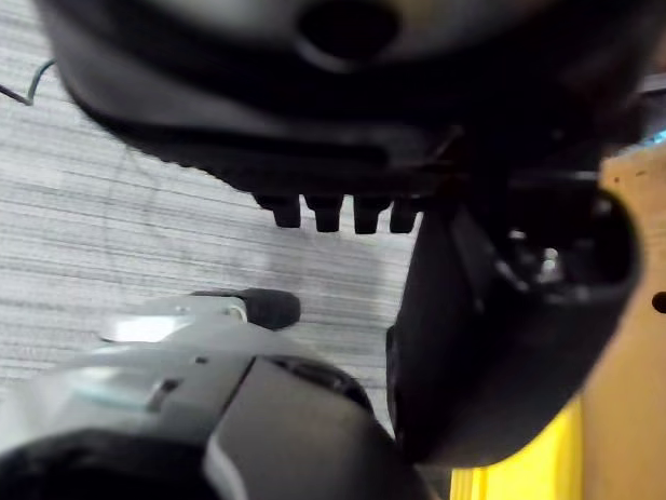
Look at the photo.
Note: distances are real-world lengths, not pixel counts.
Question: Could you work out the distance between point <91, 459> and point <222, 252>?
Answer: About 493 mm.

Question: Please compute the straight-line distance between point <38, 217> and point <190, 459>.
Answer: About 603 mm.

Question: Give me the depth of point <36, 265>.
Answer: About 485 mm.

Question: what depth is point <16, 258> at
Answer: About 481 mm.

